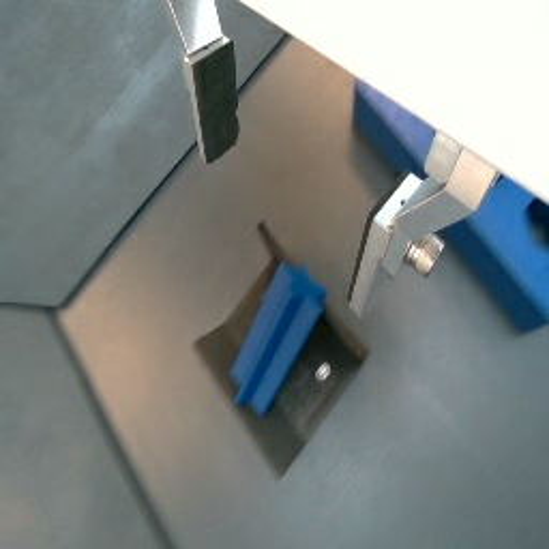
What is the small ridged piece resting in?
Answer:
A dark, square-shaped recess
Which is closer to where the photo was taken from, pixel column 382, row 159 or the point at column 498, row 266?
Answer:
The point at column 498, row 266
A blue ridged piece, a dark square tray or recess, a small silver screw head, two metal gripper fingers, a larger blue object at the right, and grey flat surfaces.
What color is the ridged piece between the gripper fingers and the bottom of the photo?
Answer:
Blue
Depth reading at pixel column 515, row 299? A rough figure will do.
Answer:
28 centimetres
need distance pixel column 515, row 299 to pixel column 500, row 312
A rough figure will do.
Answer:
3 centimetres
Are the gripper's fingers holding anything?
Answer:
No, they are open and empty.
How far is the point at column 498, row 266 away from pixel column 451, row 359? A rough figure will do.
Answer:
7 centimetres
